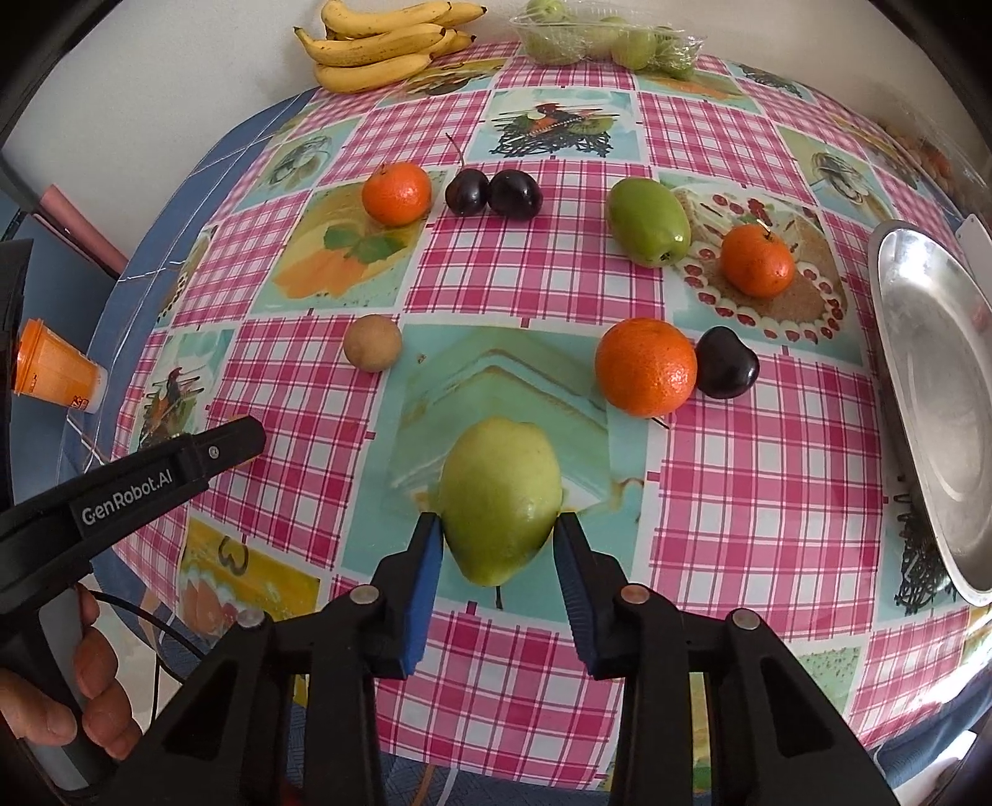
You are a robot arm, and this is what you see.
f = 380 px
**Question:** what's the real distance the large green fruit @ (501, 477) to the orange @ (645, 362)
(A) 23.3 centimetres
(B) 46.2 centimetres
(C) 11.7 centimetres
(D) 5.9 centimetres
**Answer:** D

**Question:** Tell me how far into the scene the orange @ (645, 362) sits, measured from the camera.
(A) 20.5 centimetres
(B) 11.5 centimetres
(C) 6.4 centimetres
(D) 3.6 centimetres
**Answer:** B

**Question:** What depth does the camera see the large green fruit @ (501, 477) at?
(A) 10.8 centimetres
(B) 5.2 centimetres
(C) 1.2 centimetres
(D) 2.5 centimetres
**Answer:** A

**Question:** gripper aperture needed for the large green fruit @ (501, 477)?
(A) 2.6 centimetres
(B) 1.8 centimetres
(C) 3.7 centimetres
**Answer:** C

